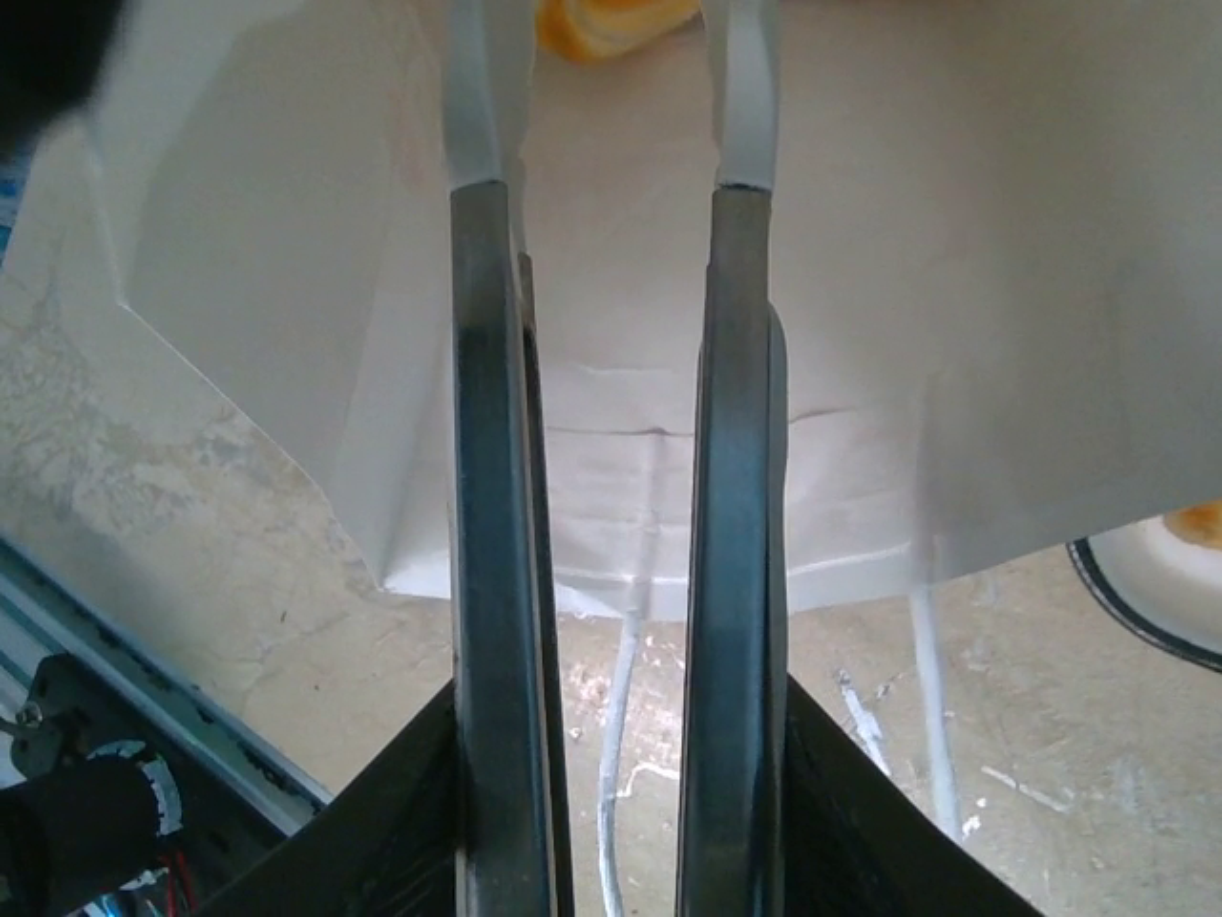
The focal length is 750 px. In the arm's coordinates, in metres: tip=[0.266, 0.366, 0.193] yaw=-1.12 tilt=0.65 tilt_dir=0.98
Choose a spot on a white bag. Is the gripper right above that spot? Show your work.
White bag: pixel (999, 218)
Going straight down, the gripper lands at: (622, 709)
Offset right in the image ≈ 0.064 m
Offset up in the image ≈ 0.119 m
Image right, in the arm's axes = (cos(yaw), sin(yaw)) = (cos(-1.12), sin(-1.12)) = (0.436, -0.900)
Image up, in the arm's axes = (-sin(yaw), cos(yaw)) = (0.900, 0.436)
Move = offset right · image right + offset up · image up = 0.064 · (0.436, -0.900) + 0.119 · (0.900, 0.436) = (0.135, -0.006) m
New position = tip + move = (0.266, 0.366) + (0.135, -0.006) = (0.401, 0.360) m
Distance to move = √(0.135² + (-0.006)²) = 0.135 m
Lined up (within 0.02 m)? 0.135 ≥ 0.02, so no
